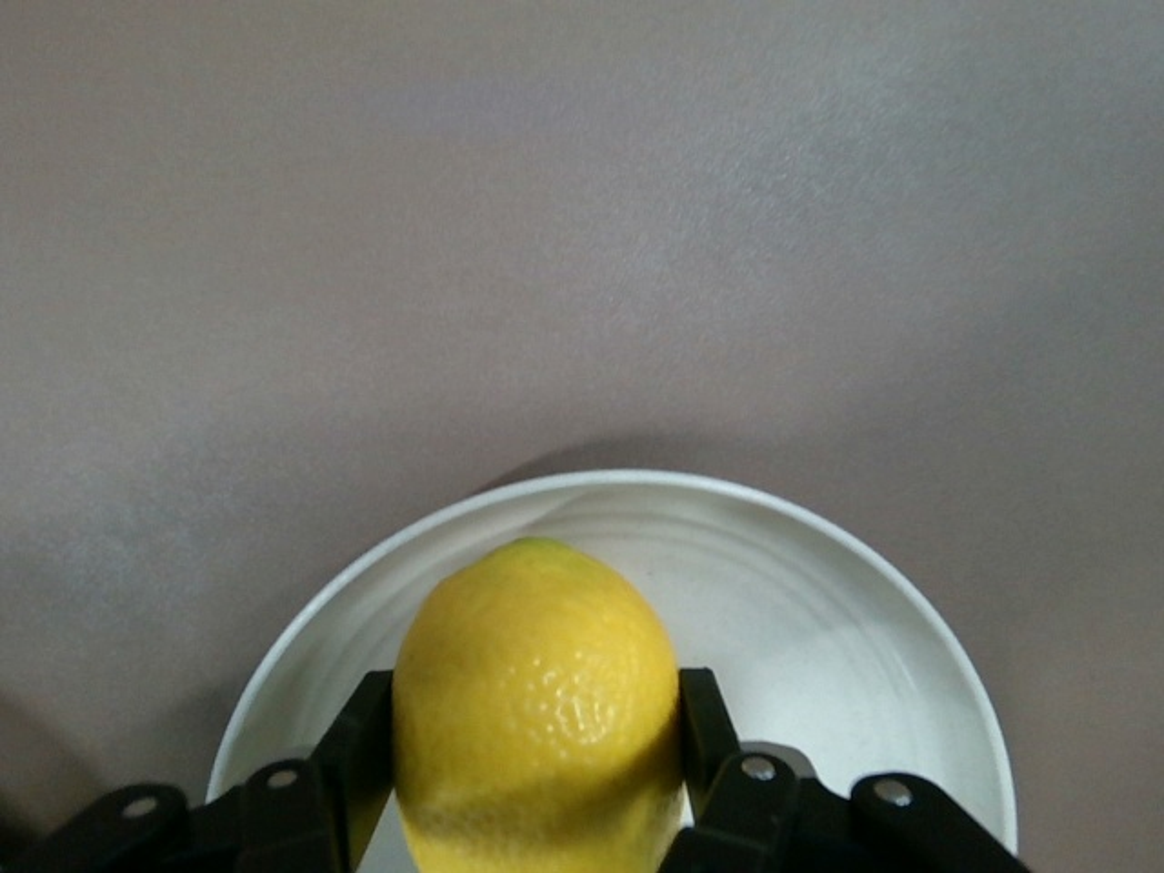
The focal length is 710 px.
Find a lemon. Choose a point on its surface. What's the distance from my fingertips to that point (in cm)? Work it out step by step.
Where the fingertips would meet: at (539, 695), depth ≈ 16.4 cm
Lemon: at (541, 699), depth ≈ 12.4 cm
Ahead = object depth - fingertip depth = 12.4 - 16.4 = -4.0 cm
Right of the fingertips ≈ 0.3 cm
Down from the fingertips ≈ -1.4 cm
Total distance = √(ahead² + right² + down²) = √((-4.0)² + 0.3² + (-1.4)²) = 4.2 cm
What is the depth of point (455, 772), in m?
0.124
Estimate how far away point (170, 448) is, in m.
0.181
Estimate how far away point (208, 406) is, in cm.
18.0
